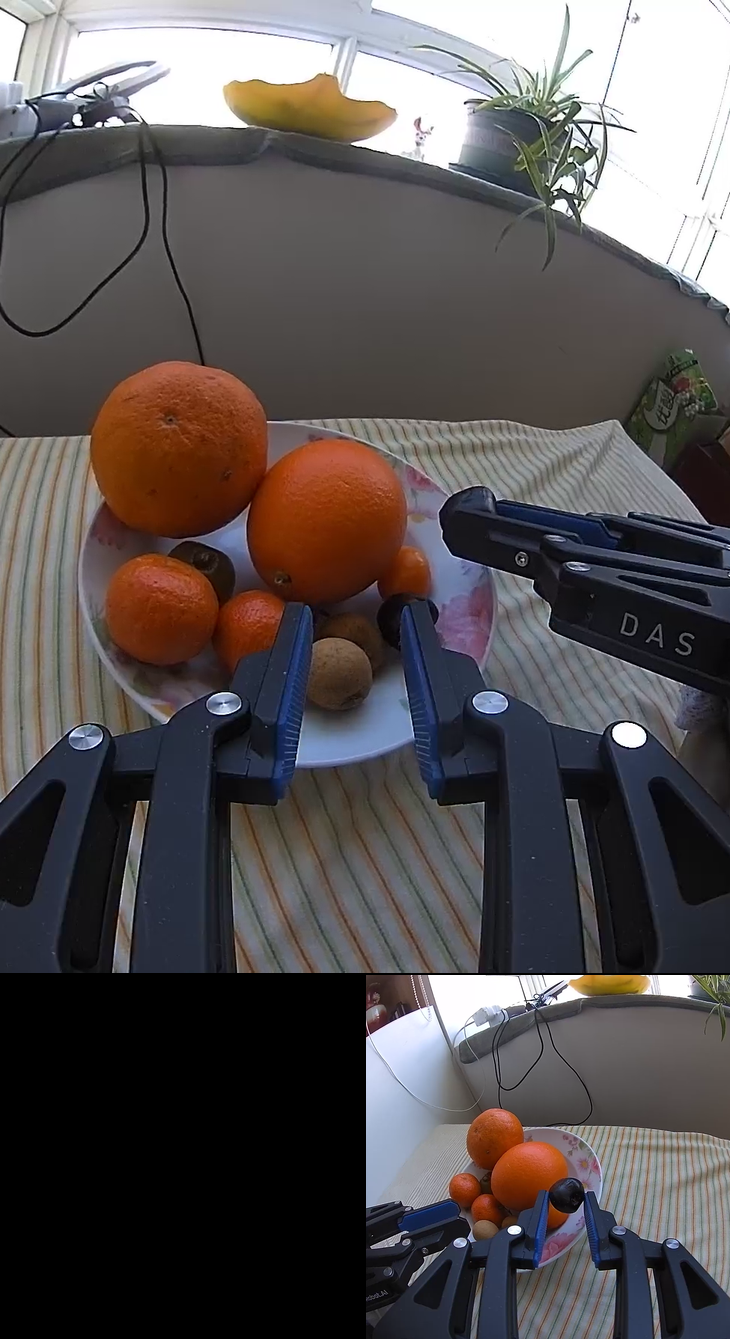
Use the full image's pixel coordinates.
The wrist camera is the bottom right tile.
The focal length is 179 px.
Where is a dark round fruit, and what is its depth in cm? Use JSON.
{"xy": [566, 1195], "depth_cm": 11.2}
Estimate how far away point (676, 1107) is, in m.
0.36
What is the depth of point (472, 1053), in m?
0.42
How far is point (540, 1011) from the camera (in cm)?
30.1
